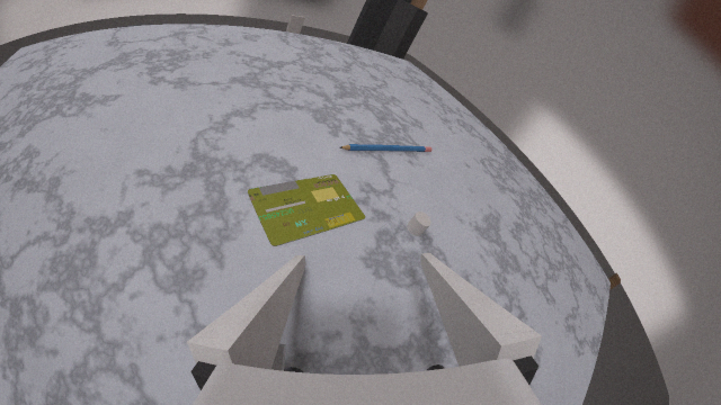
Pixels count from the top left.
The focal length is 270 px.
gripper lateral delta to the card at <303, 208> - 4.6 centimeters left
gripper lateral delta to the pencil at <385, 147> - 2.8 centimeters right
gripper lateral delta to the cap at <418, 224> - 4.8 centimeters right
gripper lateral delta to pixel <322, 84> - 6.0 centimeters left
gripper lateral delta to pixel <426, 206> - 6.7 centimeters right
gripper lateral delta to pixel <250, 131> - 11.0 centimeters left
